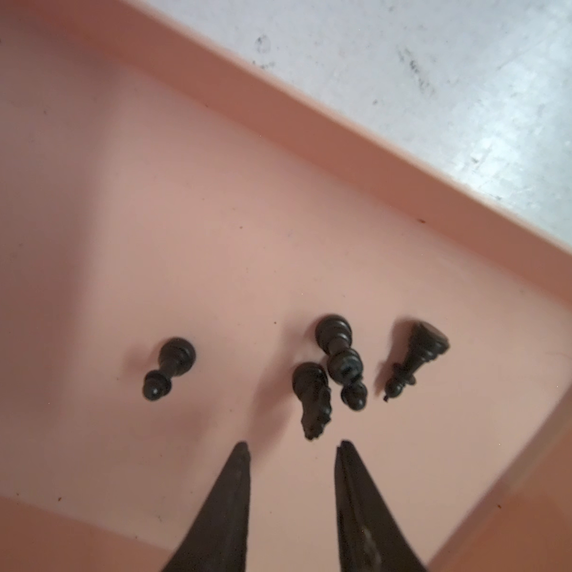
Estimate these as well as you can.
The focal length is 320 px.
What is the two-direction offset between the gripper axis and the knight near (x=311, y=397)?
right: 0.8 cm, up: 0.6 cm

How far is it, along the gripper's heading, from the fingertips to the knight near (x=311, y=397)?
1.9 cm

